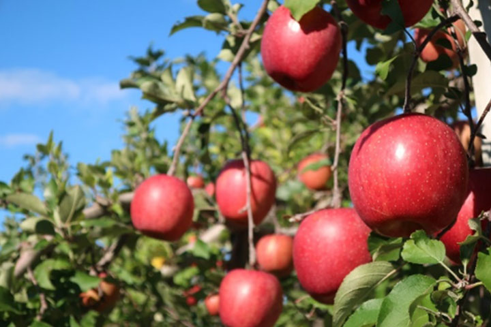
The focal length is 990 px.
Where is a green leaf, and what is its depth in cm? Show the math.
Pixel: (423, 249)
Edges: (404, 246), (444, 253)
Size in pixels = √((444 - 404)² + (253 - 246)²) = 41 px
Physical size ≈ 2.9 cm
Distance from the camera = focal length · physical size / size in pixels = 990 · 2.9 / 41 = 70.0 cm
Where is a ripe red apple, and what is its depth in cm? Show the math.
Pixel: (408, 175)
Edges: (382, 234), (432, 118)
Size in pixels = √((432 - 382)² + (234 - 118)²) = 126 px
Physical size ≈ 9.4 cm
Distance from the camera = focal length · physical size / size in pixels = 990 · 9.4 / 126 = 73.9 cm
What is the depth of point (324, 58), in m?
0.918
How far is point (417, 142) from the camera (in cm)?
73.6
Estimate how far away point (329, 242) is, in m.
0.904
